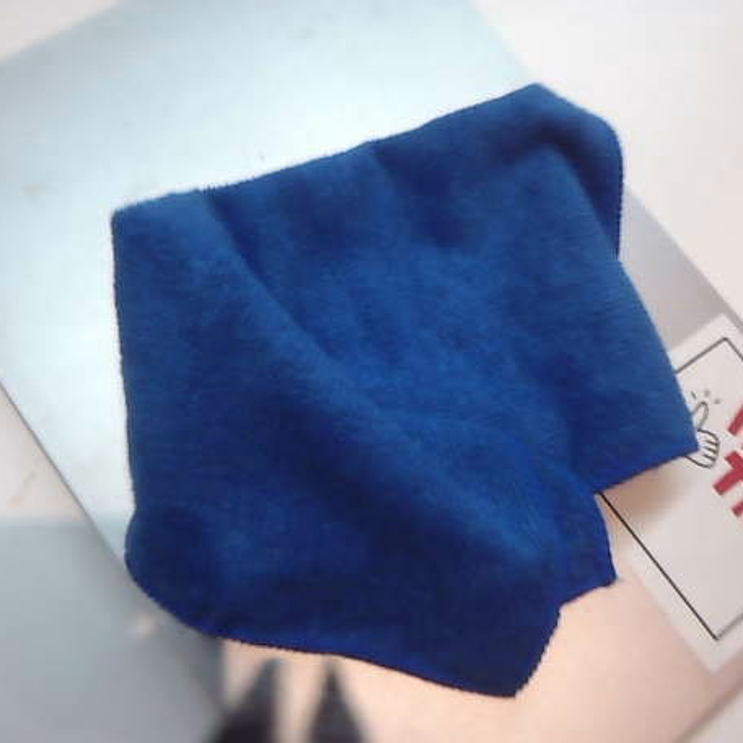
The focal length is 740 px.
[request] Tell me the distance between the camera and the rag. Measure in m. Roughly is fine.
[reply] 0.19 metres
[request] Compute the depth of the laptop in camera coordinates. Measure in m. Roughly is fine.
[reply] 0.27 metres
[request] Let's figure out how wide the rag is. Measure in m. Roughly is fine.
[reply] 0.17 metres
